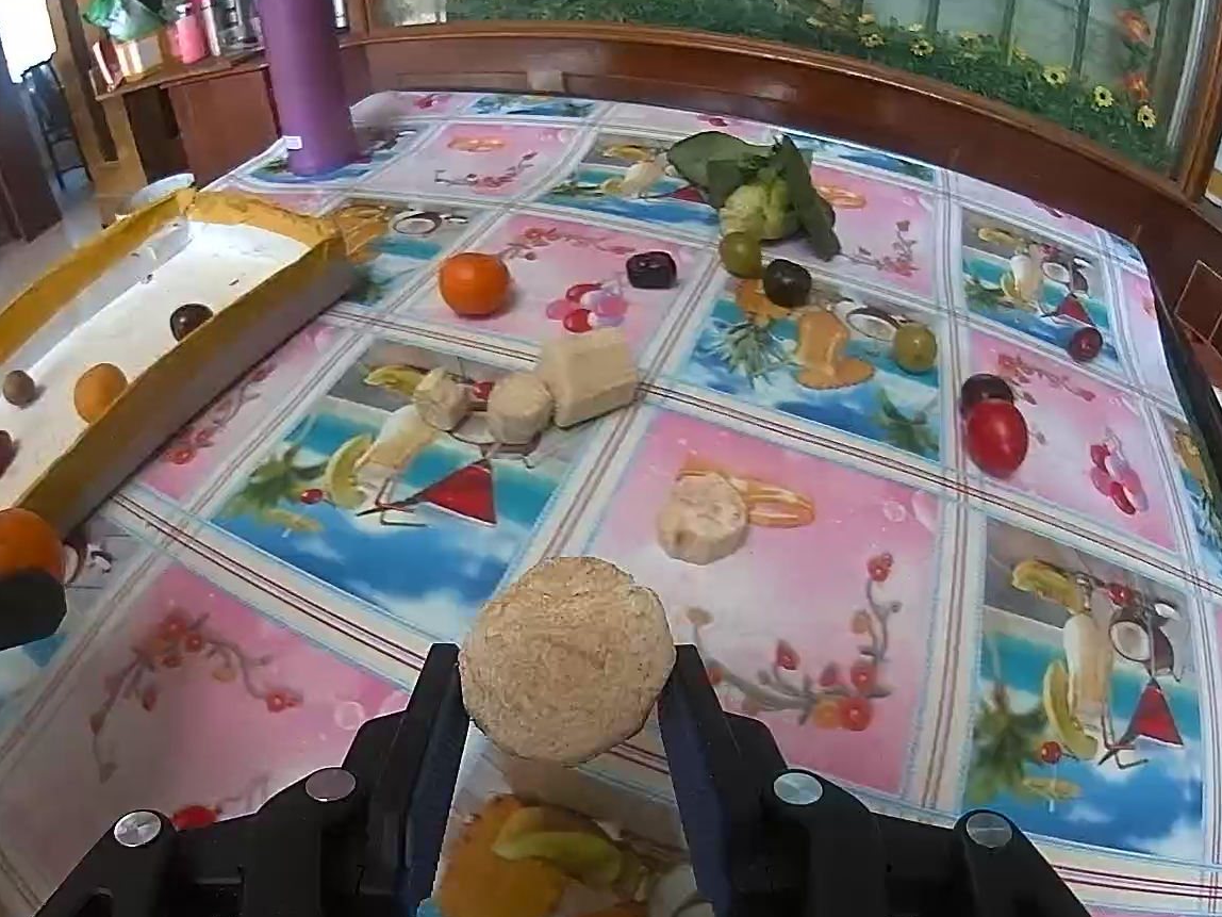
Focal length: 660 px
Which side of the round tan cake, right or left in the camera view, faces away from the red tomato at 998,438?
left
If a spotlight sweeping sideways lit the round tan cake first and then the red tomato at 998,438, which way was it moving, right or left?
right
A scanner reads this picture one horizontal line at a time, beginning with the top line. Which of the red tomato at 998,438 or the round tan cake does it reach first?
the red tomato
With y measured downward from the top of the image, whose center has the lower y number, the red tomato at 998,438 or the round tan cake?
the red tomato
